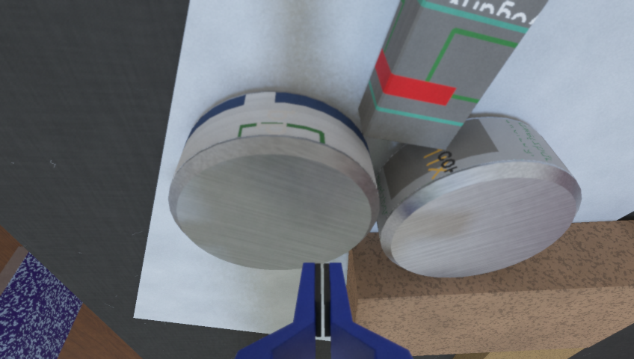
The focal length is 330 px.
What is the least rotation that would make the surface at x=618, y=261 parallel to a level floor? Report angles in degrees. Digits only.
90
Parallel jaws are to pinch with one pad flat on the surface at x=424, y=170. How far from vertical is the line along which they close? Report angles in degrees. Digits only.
90
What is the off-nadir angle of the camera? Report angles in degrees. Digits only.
47
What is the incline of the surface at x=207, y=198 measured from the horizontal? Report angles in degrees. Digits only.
0
